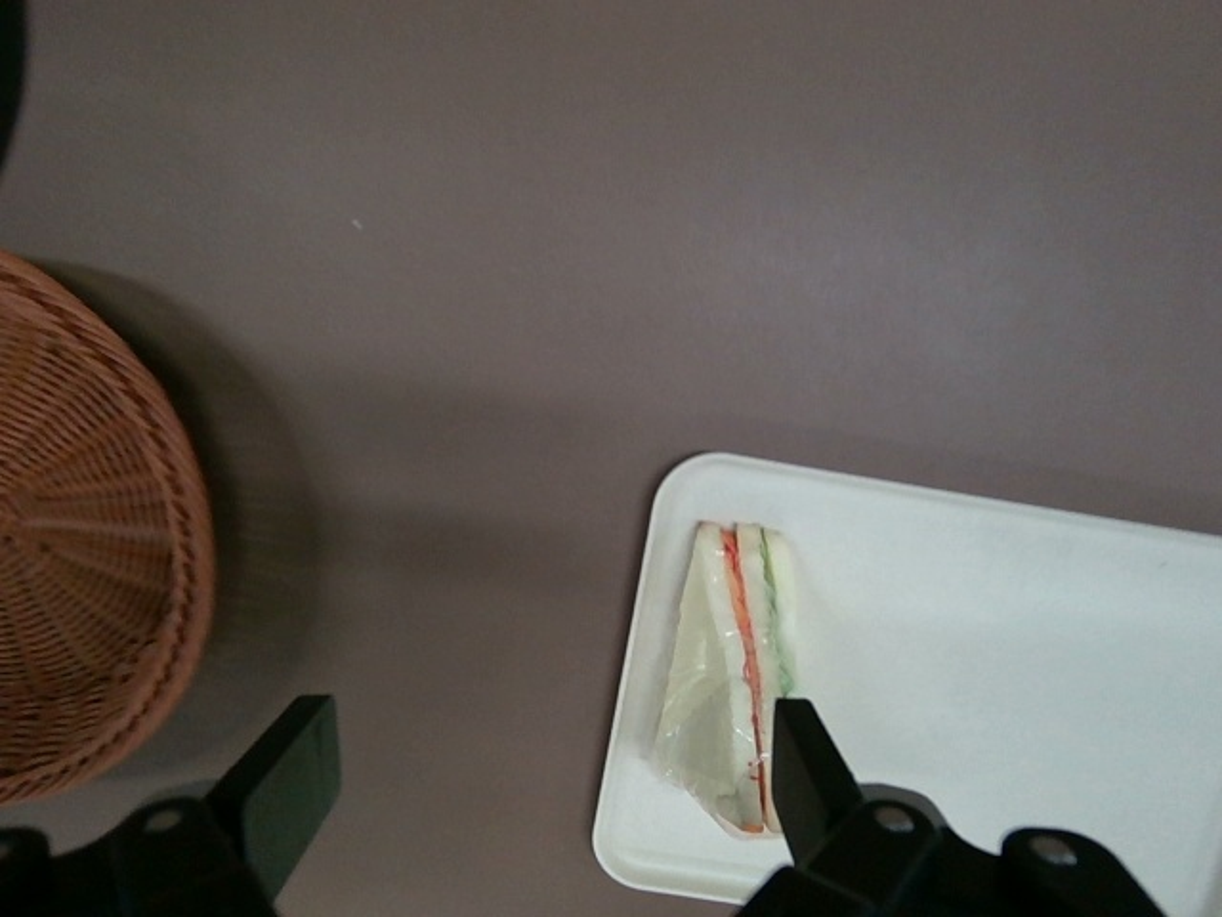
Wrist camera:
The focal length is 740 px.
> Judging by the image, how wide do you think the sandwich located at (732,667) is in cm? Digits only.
7.0
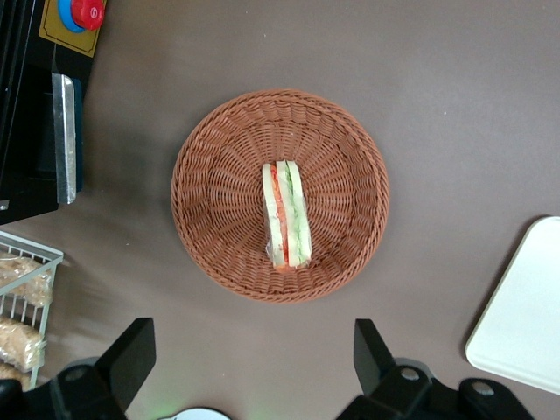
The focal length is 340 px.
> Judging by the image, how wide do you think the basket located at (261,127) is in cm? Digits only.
29.4
